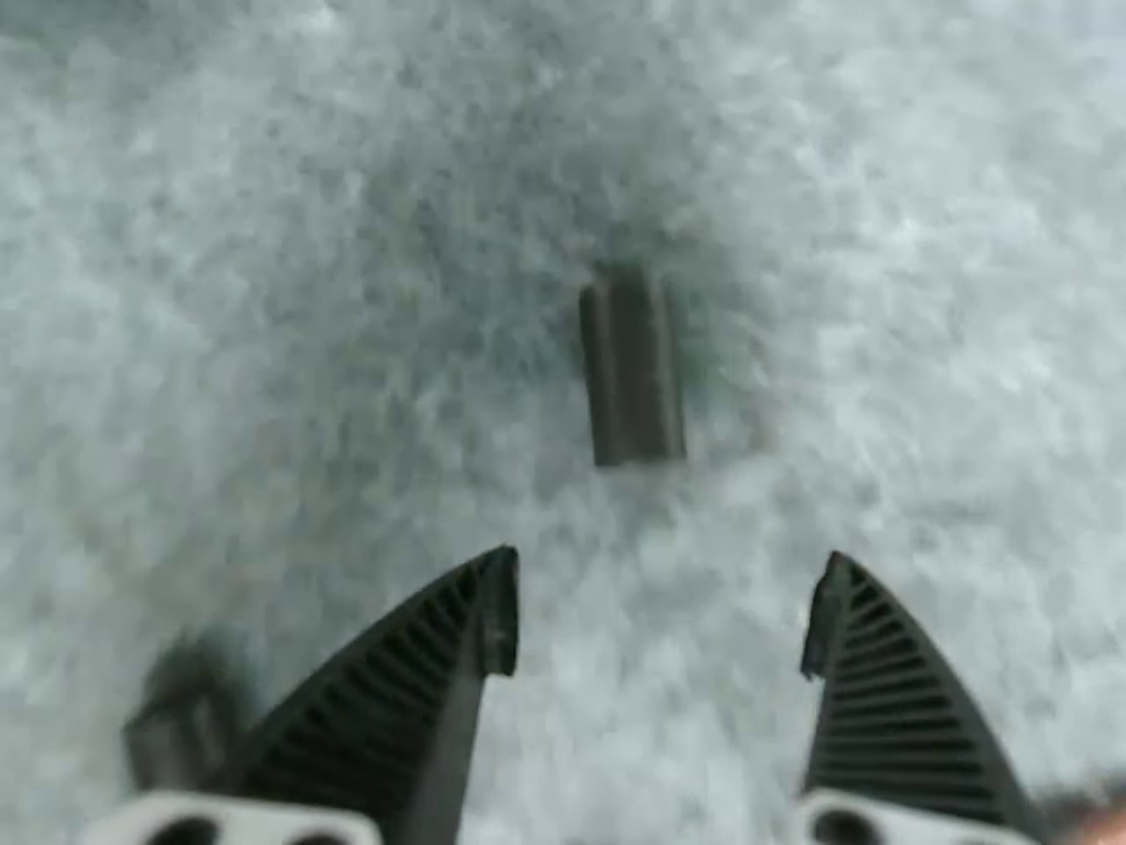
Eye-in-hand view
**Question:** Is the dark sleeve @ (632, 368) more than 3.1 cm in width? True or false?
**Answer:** False.

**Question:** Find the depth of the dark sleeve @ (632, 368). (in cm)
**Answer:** ~14.7 cm.

